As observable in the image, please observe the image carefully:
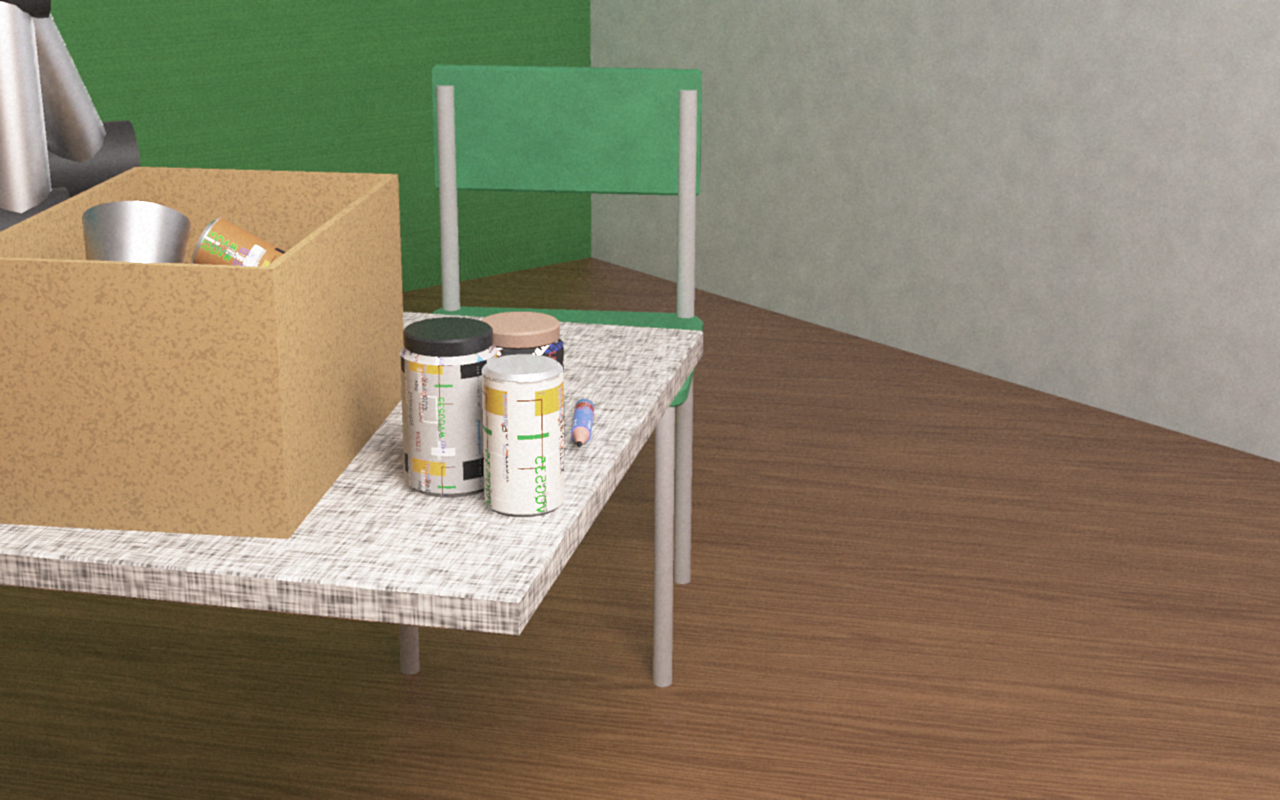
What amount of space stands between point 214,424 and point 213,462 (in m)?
0.032

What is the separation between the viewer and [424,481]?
154.8 centimetres

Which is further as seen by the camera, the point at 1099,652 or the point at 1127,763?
the point at 1099,652

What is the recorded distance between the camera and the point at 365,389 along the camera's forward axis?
167.2 centimetres

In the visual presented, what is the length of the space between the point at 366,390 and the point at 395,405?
0.357ft

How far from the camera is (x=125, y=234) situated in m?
1.495

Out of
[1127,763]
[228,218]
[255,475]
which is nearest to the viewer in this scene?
[255,475]

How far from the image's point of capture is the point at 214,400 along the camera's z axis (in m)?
1.435

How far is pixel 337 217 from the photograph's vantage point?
1.571 meters

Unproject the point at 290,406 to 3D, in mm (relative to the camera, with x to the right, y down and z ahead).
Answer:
(-275, 5, 1454)

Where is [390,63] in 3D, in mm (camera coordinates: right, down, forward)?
(-638, -861, 4724)

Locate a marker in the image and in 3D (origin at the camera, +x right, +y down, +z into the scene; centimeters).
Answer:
(582, 422), at (-5.2, 2.1, 168.4)

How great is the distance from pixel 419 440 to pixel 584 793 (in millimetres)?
1018

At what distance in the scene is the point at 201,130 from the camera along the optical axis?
443.5cm

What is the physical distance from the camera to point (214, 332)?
1.418 meters

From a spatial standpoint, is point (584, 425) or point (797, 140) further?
point (797, 140)

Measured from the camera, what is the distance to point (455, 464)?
153.8 cm

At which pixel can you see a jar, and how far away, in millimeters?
(444,404), 1522 millimeters

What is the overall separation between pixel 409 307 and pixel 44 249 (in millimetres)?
3188
